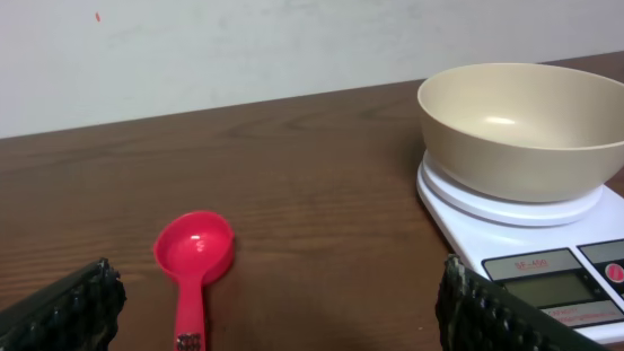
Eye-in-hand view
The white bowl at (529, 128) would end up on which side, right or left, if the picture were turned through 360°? right
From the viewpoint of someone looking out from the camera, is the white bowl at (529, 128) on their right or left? right
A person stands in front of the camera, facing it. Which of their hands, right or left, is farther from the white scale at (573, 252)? right
